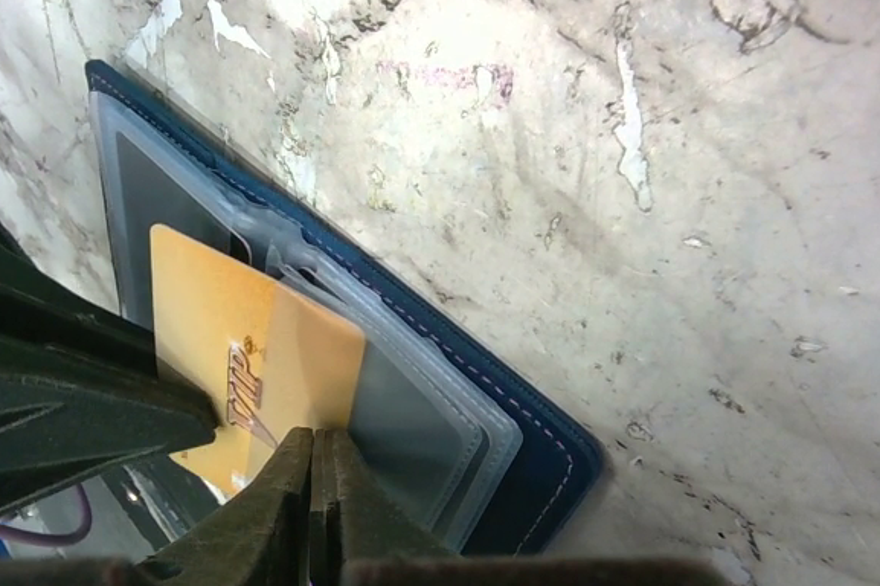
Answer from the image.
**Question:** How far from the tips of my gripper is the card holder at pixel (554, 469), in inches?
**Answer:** 2.3

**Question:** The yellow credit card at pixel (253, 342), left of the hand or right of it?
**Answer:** left

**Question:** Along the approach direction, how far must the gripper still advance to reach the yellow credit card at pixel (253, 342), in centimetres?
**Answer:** 1.4

